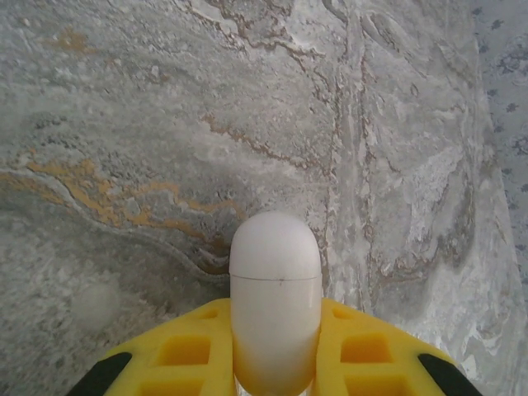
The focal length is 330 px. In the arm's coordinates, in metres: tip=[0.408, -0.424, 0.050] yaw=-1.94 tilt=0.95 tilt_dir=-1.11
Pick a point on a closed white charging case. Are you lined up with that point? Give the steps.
Closed white charging case: at (275, 289)
Where the gripper would land, going straight down: (216, 310)
Error right in the picture ≈ -0.019 m (measured parallel to the ground, though from here the point appears right of the landing spot)
Error up in the picture ≈ 0.011 m
Picture right, in the arm's axes = (cos(yaw), sin(yaw)) = (cos(-1.94), sin(-1.94)) = (-0.361, -0.933)
Picture up, in the arm's axes = (-sin(yaw), cos(yaw)) = (0.933, -0.361)
Move = error right * picture right + error up * picture up = -0.019 * (-0.361, -0.933) + 0.011 * (0.933, -0.361) = (0.017, 0.014) m
Goal = tip + move = (0.408, -0.424) + (0.017, 0.014) = (0.425, -0.410) m
Distance to move = sqrt(0.017^2 + 0.014^2) = 0.022 m
Lined up (within 0.02 m)? 0.022 >= 0.02, so no
